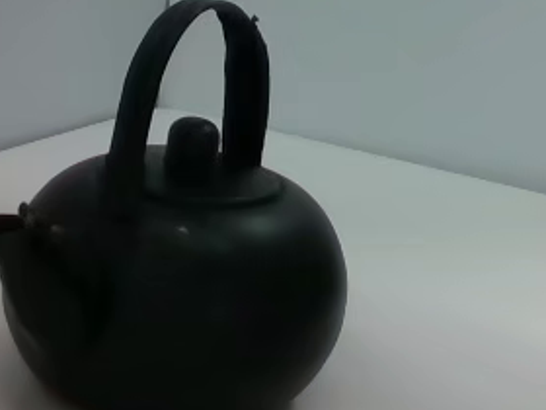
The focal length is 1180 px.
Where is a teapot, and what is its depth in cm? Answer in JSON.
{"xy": [174, 303], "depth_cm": 41.2}
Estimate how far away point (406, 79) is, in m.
0.897
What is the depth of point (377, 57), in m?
0.903
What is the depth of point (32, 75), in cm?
80.4
